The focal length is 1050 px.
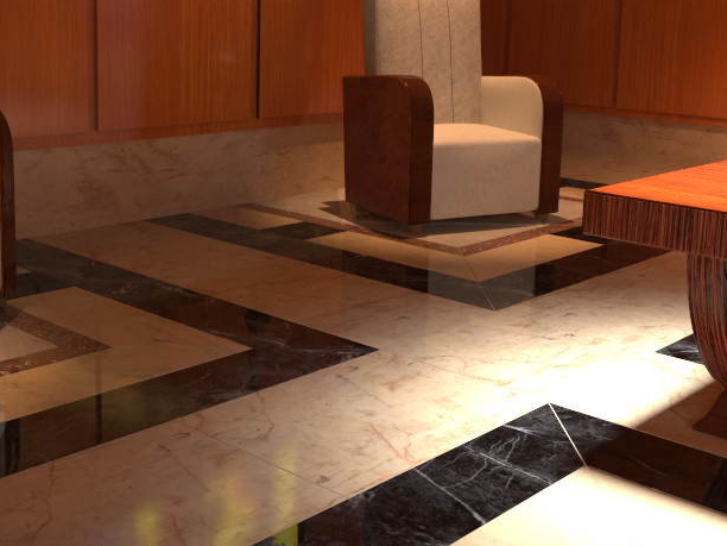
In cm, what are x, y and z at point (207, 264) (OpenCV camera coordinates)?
(-52, -3, 351)

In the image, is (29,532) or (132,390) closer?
(29,532)

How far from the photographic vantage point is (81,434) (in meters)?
2.15

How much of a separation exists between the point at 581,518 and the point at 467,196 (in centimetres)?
234

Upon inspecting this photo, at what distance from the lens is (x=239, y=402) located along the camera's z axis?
2339 mm

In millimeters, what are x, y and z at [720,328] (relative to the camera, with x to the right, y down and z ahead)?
(683, 106, 2024)

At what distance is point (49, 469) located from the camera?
1998mm

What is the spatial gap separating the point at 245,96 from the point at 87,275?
1.34 m

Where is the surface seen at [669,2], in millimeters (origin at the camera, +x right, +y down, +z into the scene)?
(1771, -1555, 5945)

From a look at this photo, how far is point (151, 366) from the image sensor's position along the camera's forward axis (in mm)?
2543

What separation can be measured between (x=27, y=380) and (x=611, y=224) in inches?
53.5

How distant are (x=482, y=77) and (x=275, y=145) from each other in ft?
3.15

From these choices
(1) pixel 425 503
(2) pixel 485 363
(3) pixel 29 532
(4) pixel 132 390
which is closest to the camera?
(3) pixel 29 532

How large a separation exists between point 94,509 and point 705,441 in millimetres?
1211

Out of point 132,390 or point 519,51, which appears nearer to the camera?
point 132,390

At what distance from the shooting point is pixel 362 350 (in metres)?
2.70

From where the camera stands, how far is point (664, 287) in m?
3.38

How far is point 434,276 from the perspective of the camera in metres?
3.44

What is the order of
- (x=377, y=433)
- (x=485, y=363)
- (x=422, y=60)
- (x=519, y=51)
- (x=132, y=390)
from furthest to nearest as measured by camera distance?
(x=519, y=51)
(x=422, y=60)
(x=485, y=363)
(x=132, y=390)
(x=377, y=433)

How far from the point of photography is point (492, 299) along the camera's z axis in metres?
3.19

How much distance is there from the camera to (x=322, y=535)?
1.78m

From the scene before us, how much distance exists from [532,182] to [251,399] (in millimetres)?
2199

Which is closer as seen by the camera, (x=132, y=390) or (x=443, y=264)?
(x=132, y=390)
